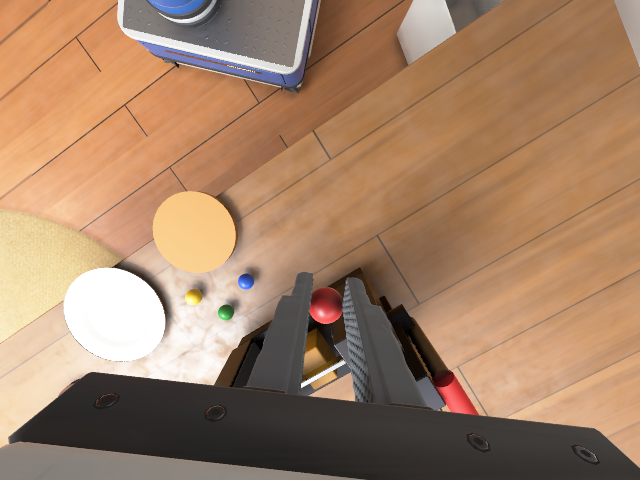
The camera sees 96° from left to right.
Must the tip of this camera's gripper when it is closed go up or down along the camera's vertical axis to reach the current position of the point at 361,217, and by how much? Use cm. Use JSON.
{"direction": "up", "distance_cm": 7.2}

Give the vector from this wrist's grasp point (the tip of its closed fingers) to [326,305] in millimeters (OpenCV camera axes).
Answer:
(-1, 9, -8)

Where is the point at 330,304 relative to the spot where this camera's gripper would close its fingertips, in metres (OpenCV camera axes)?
(0.001, 0.008, -0.007)

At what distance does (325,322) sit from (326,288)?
2.4cm

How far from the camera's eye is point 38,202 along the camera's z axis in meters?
1.200

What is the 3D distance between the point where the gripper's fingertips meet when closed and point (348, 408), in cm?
13.6

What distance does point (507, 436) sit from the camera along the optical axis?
67 millimetres

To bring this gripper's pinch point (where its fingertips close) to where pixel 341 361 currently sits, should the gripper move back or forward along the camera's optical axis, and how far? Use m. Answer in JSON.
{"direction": "forward", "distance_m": 0.187}

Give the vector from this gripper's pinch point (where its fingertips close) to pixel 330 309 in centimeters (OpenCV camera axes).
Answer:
(0.1, 1.1, -0.8)

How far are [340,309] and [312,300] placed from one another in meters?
0.021

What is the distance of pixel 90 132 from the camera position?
1.142 m

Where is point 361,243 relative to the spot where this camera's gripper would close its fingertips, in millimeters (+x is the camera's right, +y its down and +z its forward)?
(61, -31, 261)

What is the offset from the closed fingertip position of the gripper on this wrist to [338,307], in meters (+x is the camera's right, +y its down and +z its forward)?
(0.007, 0.011, -0.005)

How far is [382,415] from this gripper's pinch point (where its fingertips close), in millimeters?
137

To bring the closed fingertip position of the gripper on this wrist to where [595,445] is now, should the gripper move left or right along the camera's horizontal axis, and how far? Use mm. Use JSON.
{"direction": "right", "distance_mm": 58}

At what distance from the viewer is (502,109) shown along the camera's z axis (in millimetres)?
424

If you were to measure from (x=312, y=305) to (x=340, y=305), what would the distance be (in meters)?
0.020

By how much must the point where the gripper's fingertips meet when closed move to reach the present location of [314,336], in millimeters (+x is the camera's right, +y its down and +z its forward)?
(-14, 111, 234)

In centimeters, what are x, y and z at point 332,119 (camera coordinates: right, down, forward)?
(1.9, -17.9, 42.9)

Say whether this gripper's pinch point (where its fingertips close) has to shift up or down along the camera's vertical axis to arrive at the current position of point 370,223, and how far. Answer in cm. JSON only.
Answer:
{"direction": "up", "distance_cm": 6.2}
